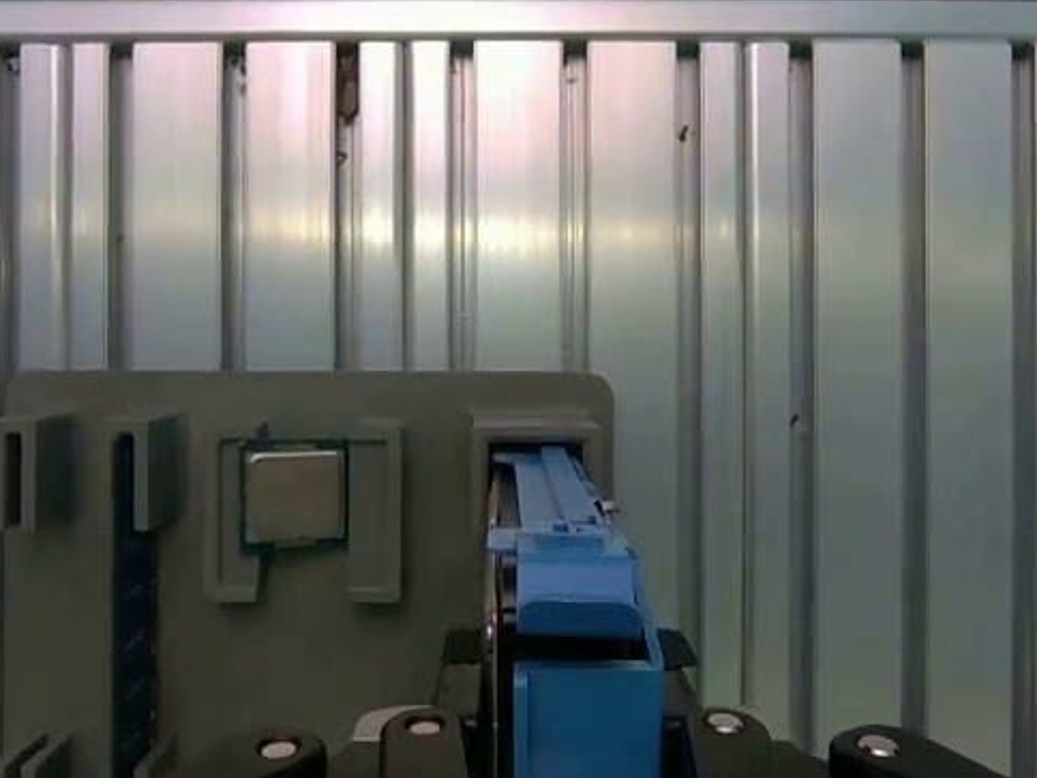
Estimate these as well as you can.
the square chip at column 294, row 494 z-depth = 27.9 cm.
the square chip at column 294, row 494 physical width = 3.2 cm.
